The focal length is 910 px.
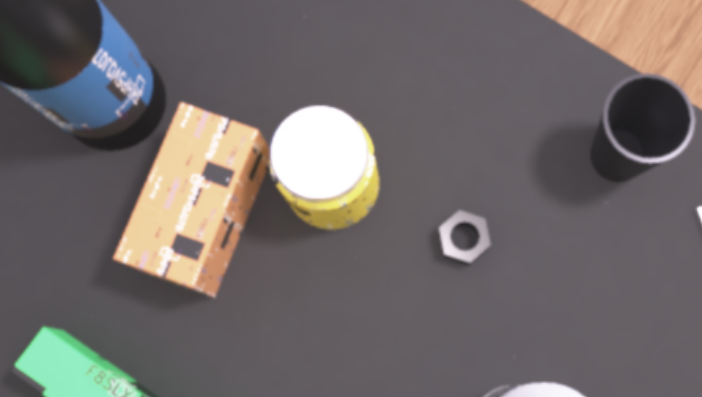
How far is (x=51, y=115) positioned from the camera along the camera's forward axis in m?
0.705

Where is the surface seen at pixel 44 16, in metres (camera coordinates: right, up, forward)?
(-0.179, 0.107, 0.570)

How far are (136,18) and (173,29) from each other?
3.4 cm

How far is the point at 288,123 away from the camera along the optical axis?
0.675 m

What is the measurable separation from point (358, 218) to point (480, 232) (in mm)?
101

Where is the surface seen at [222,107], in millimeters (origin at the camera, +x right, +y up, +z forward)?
(-107, 76, 795)

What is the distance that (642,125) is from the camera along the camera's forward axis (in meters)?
0.735

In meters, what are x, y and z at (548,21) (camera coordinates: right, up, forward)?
(0.173, 0.156, 0.791)

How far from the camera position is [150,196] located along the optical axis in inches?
27.90

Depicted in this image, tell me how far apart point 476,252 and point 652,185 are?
0.547ft

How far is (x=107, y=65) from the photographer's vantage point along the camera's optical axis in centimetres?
66.8

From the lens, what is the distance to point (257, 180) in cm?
76.3

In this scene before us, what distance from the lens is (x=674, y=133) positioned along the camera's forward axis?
0.685 m

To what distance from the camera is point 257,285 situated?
0.761 meters

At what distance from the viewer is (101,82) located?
0.673 m
